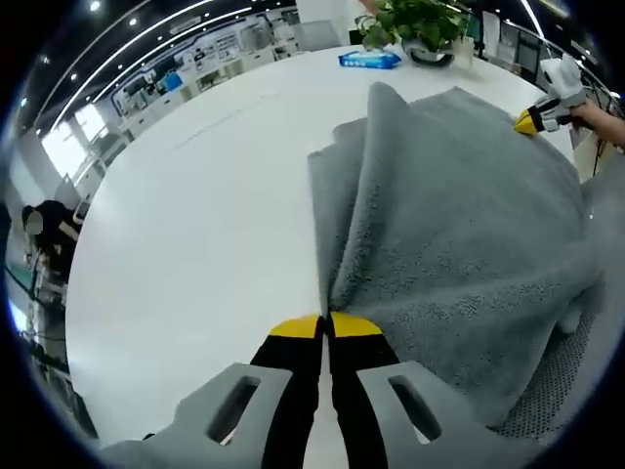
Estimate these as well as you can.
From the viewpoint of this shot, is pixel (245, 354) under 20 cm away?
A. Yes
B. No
A.
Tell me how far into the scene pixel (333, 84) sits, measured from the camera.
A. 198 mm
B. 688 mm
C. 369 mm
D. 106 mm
C.
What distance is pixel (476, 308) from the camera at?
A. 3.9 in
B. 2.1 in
A.
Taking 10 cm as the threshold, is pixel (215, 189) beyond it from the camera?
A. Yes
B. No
A.
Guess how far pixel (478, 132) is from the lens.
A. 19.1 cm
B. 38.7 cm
A.
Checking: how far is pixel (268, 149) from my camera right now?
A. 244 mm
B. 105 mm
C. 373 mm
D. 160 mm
A.
